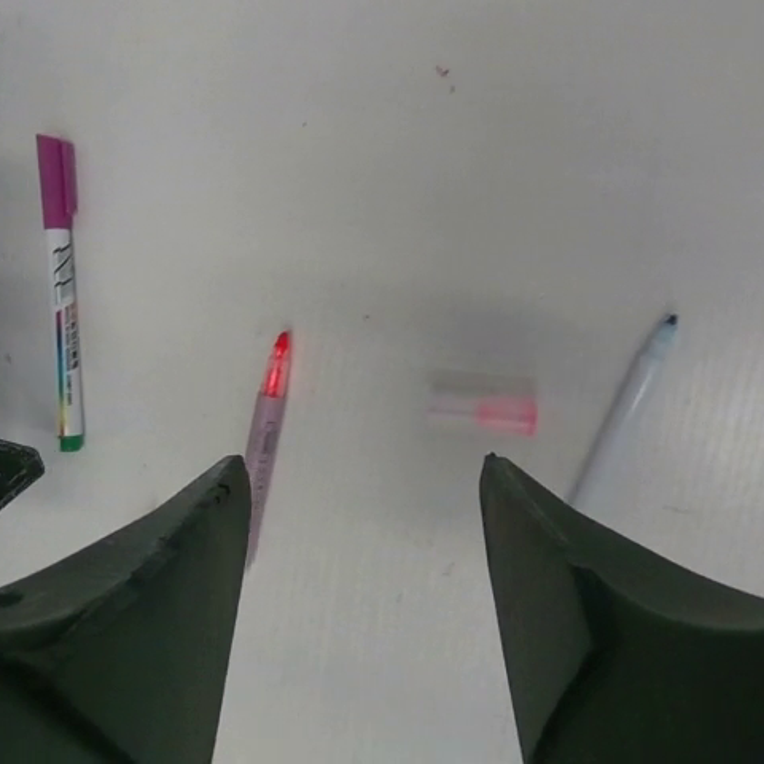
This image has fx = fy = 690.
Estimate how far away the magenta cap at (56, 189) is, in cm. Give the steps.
Physical size: about 4.0 cm
Edges: (54, 136), (59, 229)
Apparent size = sqrt((59 - 54)^2 + (229 - 136)^2) = 93 px
Depth = focal length * physical size / apparent size = 690 * 4.0 / 93 = 29.7 cm
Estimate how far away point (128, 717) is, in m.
0.072
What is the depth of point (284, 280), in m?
0.277
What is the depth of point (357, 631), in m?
0.278
